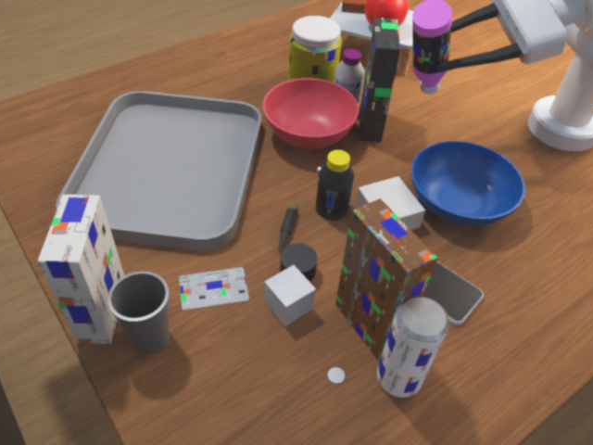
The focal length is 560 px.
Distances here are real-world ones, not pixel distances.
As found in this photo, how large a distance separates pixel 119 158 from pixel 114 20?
184.2cm

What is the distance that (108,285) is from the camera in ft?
2.16

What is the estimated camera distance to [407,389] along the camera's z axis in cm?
62.9

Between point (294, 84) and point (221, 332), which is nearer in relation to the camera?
point (221, 332)

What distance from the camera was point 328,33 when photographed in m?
0.95

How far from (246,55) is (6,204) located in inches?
20.98

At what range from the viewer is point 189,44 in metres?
1.13

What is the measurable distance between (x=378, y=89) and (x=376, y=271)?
0.38m

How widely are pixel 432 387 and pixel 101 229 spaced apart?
16.57 inches

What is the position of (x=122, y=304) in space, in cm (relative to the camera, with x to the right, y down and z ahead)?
(-20.0, 9.4, 64.3)

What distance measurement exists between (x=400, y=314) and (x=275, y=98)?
50.8 cm

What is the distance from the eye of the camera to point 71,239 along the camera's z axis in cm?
57.3

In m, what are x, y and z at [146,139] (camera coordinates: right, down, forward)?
(-0.247, -0.137, 0.922)

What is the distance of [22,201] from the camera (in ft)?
2.69

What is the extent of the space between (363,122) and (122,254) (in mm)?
433

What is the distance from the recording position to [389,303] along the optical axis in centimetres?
59.8

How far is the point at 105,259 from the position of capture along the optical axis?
64.2 cm

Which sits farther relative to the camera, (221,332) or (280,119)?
(280,119)

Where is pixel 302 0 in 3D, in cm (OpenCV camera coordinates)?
(2.8, -105.2, 266.5)

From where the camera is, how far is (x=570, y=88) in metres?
0.91
